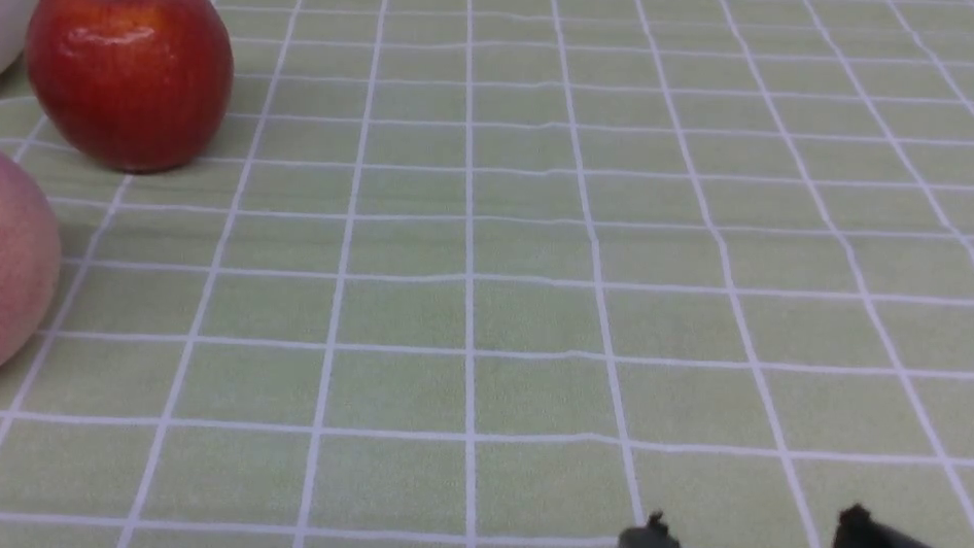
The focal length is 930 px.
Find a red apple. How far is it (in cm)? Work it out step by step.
Pixel: (128, 39)
Edges: (29, 77), (233, 77)
Span in pixels = 233 - 29 = 204 px
Actual span ≈ 7.8 cm
Distance from the camera = focal length * actual span / span in pixels = 930 * 7.8 / 204 = 35.6 cm
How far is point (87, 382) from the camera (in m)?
0.31
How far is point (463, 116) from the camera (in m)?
0.44
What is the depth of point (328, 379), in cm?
30.8
